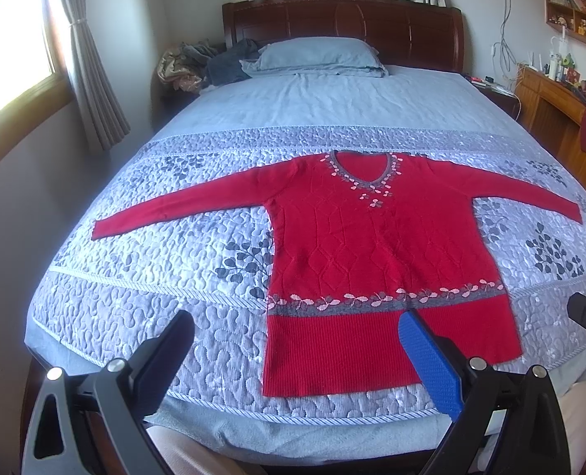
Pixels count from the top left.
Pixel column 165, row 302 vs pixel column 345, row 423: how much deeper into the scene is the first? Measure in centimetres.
11.7 centimeters
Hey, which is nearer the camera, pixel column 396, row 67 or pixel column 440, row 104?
pixel column 440, row 104
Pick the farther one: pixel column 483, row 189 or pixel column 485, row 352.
pixel column 483, row 189
